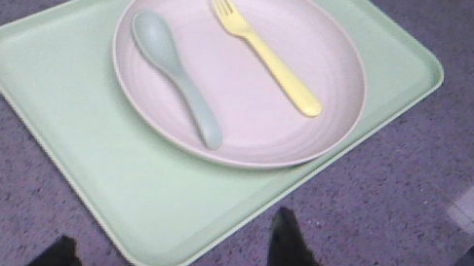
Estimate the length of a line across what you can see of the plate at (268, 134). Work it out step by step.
True span ≈ 22.2 cm
Edge pixels: (113, 38), (364, 101)
Span in the image = sqrt((364 - 113)^2 + (101 - 38)^2) = 259 px
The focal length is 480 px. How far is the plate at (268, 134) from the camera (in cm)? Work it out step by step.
Depth = focal length * true span / span in the image = 480 * 22.2 / 259 = 41.1 cm
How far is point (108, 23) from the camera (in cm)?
45.5
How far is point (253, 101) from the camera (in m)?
0.430
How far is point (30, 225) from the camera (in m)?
0.347
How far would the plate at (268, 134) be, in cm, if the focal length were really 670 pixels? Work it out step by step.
Depth = focal length * true span / span in the image = 670 * 22.2 / 259 = 57.4 cm
